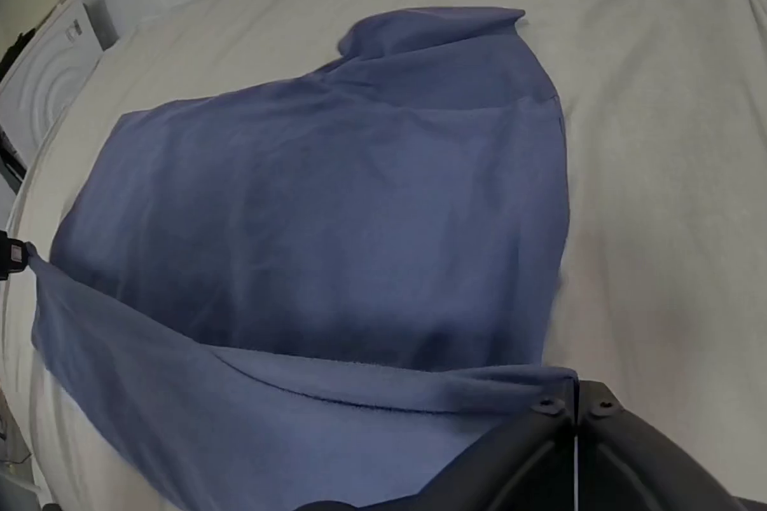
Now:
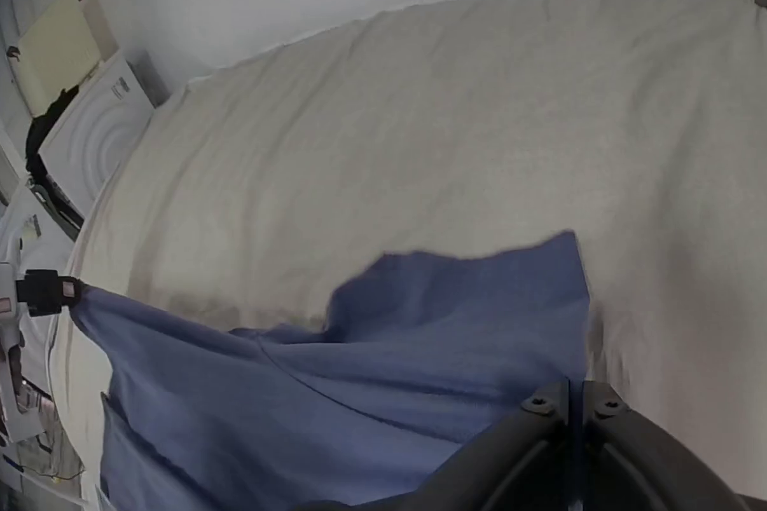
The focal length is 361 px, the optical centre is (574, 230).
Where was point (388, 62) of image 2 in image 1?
out of view
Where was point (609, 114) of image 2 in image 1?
[560, 27]
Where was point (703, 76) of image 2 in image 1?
[659, 8]
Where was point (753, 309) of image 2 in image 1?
[709, 210]
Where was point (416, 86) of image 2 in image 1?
[364, 4]
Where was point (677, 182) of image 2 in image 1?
[627, 87]
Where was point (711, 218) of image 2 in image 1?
[662, 121]
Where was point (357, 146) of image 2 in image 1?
[296, 56]
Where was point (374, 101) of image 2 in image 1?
[320, 18]
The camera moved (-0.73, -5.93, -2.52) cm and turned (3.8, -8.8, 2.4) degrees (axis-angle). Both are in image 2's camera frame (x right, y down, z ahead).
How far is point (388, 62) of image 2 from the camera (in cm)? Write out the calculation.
Match in image 1: out of view, so can't triangulate
Depth by eye ≈ 49.3 cm
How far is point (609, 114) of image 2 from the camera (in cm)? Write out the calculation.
Match in image 1: (560, 27)
Lens distortion: too large to triangulate
Depth by eye ≈ 36.0 cm
